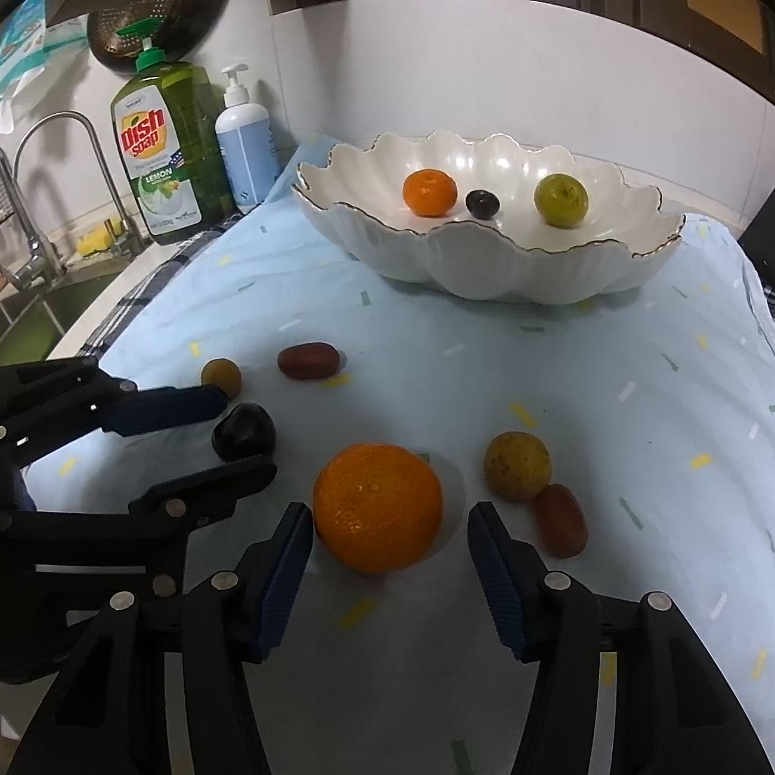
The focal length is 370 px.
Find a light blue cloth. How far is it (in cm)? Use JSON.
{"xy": [704, 467], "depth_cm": 13.0}
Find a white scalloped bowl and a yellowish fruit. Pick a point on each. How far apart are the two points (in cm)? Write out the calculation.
White scalloped bowl: pixel (512, 257), depth ~ 14.4 cm
Yellowish fruit: pixel (515, 458), depth ~ 12.6 cm
Offset across the image ~ 8.4 cm
Depth offset = 14.4 - 12.6 = 1.8 cm
Total distance = sqrt(offset across the image**2 + depth offset**2) = sqrt(8.4**2 + 1.8**2) = 8.6 cm
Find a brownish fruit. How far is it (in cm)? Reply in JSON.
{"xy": [558, 515], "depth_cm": 12.0}
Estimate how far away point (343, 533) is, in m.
0.105
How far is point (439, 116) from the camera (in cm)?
30.0
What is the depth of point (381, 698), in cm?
9.3
